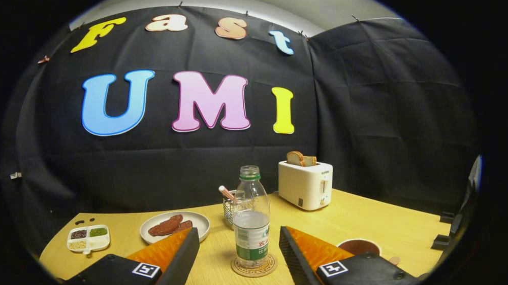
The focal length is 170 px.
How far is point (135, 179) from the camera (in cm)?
51.9
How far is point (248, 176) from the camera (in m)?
0.24
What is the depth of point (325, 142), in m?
1.00
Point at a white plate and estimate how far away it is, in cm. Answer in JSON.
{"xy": [200, 222], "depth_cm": 45.1}
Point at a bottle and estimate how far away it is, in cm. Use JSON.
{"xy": [250, 218], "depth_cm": 23.2}
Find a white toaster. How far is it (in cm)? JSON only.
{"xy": [305, 181], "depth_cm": 49.4}
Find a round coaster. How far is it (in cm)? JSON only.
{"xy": [250, 273], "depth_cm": 24.0}
